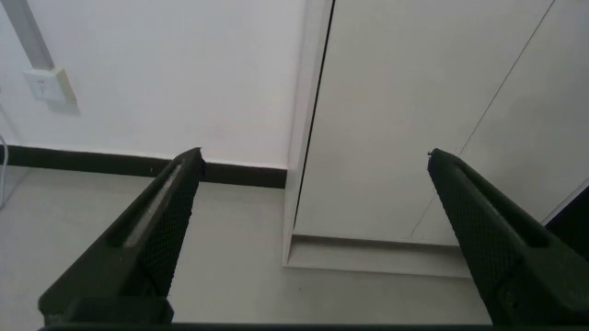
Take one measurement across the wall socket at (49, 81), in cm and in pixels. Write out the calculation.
Physical span ≈ 5.7 cm
Opposite edges: (49, 70), (50, 100)
Span in the image = √((50 - 49)² + (100 - 70)²) = 30 px
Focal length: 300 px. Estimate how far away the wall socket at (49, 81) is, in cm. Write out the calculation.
Distance from the camera = focal length · physical span / span in the image = 300 · 5.7 / 30 = 57.0 cm
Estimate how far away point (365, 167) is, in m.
0.410
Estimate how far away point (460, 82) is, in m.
0.332
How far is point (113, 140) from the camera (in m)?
0.640
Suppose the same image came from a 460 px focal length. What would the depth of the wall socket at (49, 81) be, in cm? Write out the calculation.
Distance from the camera = focal length · physical span / span in the image = 460 · 5.7 / 30 = 87.4 cm
